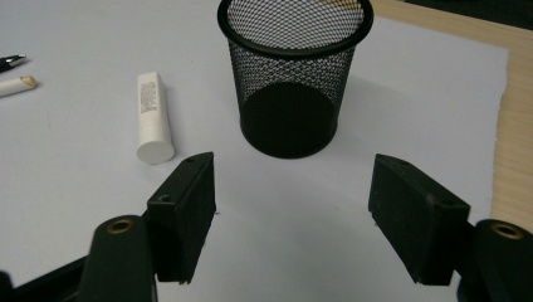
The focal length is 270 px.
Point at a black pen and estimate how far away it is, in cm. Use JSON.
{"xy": [15, 61], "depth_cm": 28.9}
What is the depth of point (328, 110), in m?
0.19
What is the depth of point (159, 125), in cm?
21.0
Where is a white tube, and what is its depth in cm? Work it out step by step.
Pixel: (156, 147)
Opposite edges: (138, 118), (167, 118)
Apparent span = 167 - 138 = 29 px
Actual span ≈ 2.2 cm
Distance from the camera = focal length * actual span / apparent span = 270 * 2.2 / 29 = 20.5 cm
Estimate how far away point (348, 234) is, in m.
0.18
